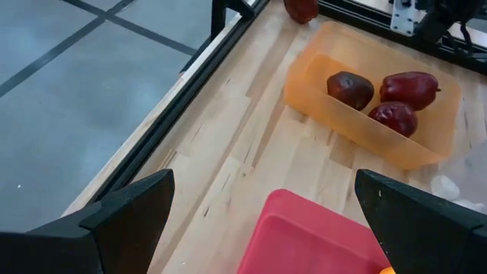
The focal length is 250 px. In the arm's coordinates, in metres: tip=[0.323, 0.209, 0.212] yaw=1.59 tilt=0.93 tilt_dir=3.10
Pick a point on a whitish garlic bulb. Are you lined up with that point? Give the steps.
Whitish garlic bulb: pixel (445, 189)
Spot straight below the gripper: (239, 256)
Offset right in the picture ≈ 0.317 m
Offset up in the picture ≈ 0.097 m
Picture right, in the arm's axes = (cos(yaw), sin(yaw)) = (cos(1.59), sin(1.59)) = (-0.019, 1.000)
Picture up, in the arm's axes = (-sin(yaw), cos(yaw)) = (-1.000, -0.019)
Move = offset right × picture right + offset up × picture up = 0.317 × (-0.019, 1.000) + 0.097 × (-1.000, -0.019) = (-0.103, 0.315) m
Target = tip + move = (0.323, 0.209) + (-0.103, 0.315) = (0.220, 0.524) m
Length of the move = √((-0.103)² + 0.315²) = 0.331 m
Lined up (within 0.02 m)? 0.331 ≥ 0.02, so no
